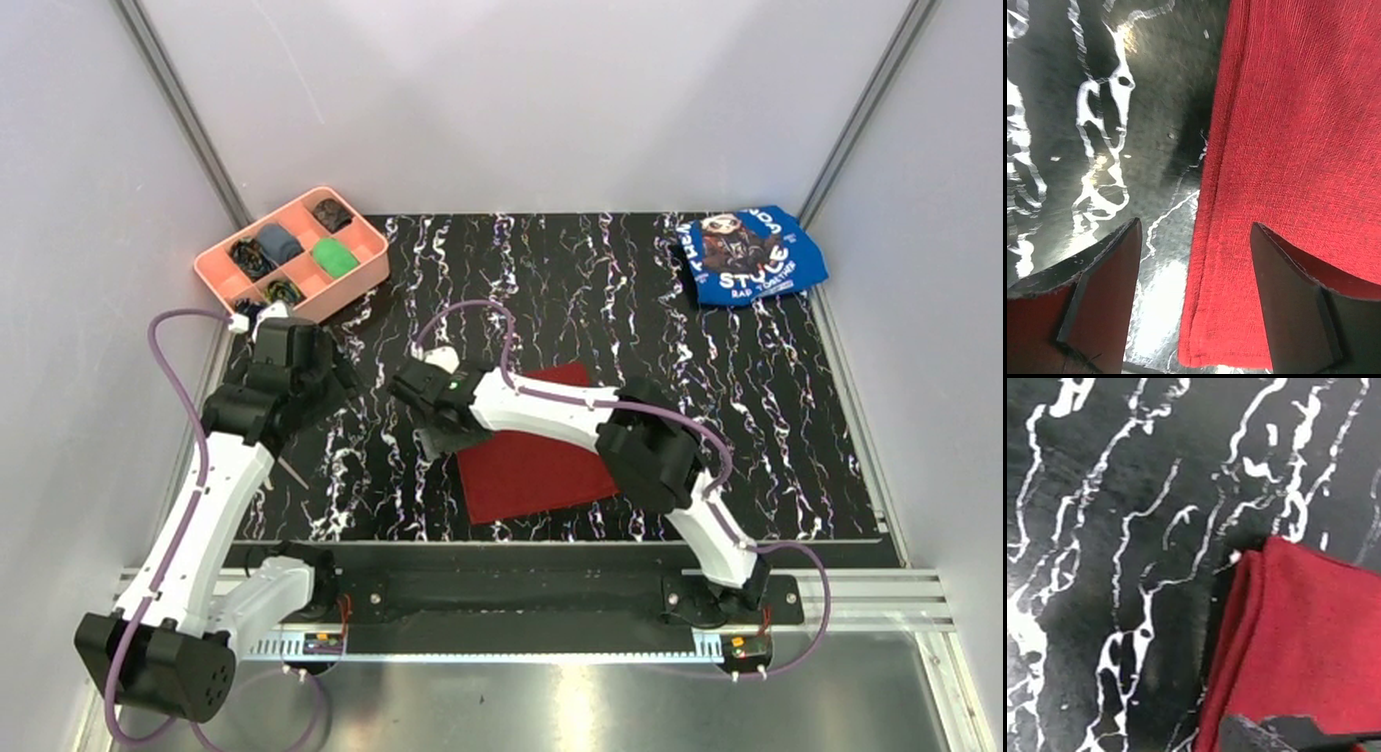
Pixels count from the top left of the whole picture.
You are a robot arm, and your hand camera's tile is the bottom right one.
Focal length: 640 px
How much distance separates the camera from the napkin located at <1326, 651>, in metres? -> 0.383 metres
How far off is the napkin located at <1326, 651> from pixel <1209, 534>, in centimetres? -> 10.0 centimetres
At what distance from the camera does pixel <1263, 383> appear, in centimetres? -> 36.1 centimetres
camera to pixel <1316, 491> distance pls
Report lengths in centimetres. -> 38.3 centimetres
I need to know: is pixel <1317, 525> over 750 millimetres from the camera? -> no
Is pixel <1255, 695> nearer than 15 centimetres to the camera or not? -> no
